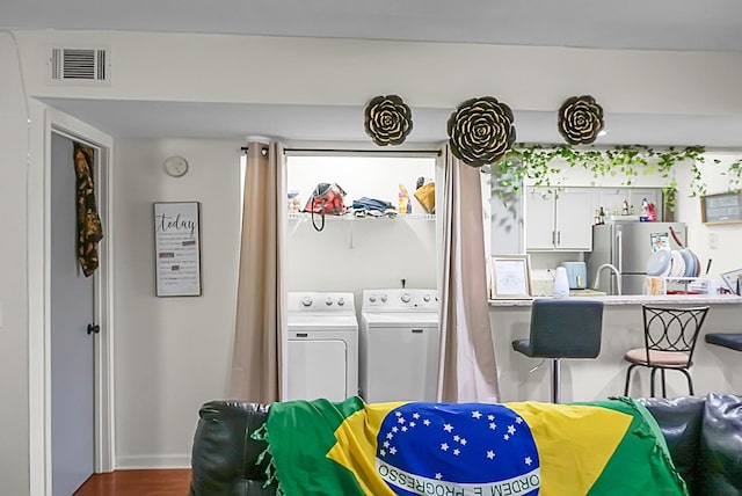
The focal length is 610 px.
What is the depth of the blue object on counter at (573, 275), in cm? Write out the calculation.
Opposite edges: (574, 261), (574, 289)
Actual size ~ 31.1 cm
Size in the image = 289 - 261 = 28 px
Depth = focal length * actual size / size in the image = 610 * 31.1 / 28 = 677.5 cm
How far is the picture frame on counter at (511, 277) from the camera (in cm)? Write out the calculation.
Opposite edges: (511, 255), (511, 299)
Actual size ~ 29.5 cm
Size in the image = 299 - 255 = 44 px
Depth = focal length * actual size / size in the image = 610 * 29.5 / 44 = 409.0 cm
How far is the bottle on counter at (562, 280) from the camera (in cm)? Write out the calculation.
Opposite edges: (561, 266), (561, 298)
Actual size ~ 22.4 cm
Size in the image = 298 - 266 = 32 px
Depth = focal length * actual size / size in the image = 610 * 22.4 / 32 = 427.0 cm
